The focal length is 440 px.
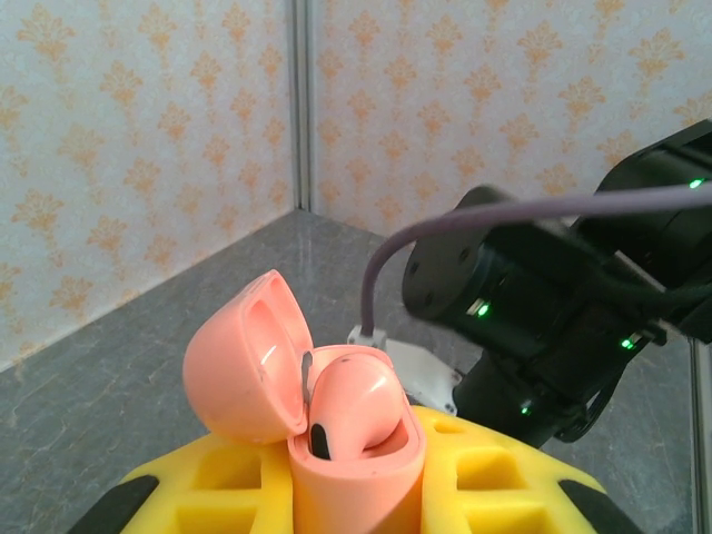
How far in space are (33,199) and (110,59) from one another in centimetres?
19.6

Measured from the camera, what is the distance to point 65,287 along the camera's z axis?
58.0cm

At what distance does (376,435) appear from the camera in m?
0.07

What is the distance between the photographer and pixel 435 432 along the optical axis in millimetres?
78

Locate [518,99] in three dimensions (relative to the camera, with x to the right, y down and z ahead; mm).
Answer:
(249, -249, 643)

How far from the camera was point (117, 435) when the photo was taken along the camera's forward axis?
1.478 ft

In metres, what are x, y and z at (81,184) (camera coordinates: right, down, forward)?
(-0.346, -0.108, 0.558)

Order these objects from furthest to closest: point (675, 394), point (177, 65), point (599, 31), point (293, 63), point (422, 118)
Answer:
1. point (293, 63)
2. point (422, 118)
3. point (177, 65)
4. point (599, 31)
5. point (675, 394)

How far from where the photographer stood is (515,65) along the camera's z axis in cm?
62.6

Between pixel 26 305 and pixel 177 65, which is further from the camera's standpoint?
pixel 177 65

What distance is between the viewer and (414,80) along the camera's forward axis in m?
0.72

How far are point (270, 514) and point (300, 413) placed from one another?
17 mm

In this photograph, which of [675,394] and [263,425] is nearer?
[263,425]

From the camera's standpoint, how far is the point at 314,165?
2.966 ft

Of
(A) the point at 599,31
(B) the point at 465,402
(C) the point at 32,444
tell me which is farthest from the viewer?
(A) the point at 599,31

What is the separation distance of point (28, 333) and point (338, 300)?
410 mm

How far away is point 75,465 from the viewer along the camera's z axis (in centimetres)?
42.1

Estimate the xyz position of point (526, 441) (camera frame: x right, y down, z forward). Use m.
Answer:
(0.095, 0.093, 0.234)

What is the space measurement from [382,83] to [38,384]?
2.171 feet

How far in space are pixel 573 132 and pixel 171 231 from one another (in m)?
0.63

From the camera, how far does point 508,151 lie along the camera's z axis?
68.5 centimetres

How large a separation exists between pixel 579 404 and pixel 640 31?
53.4 cm
